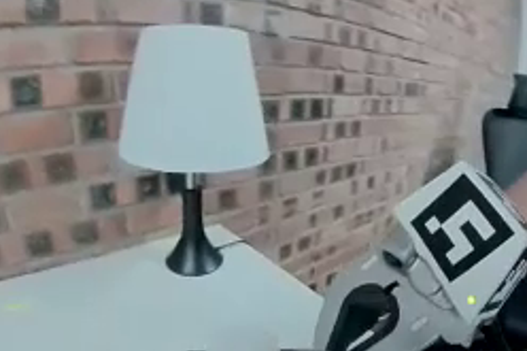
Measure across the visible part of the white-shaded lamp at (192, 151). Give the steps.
Physical size ~ 19.2 cm
Edge pixels: (120, 151), (268, 151)
Size in pixels = 268 - 120 = 148 px
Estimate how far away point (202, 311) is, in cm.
42.3
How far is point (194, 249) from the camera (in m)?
0.51
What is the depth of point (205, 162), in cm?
37.2
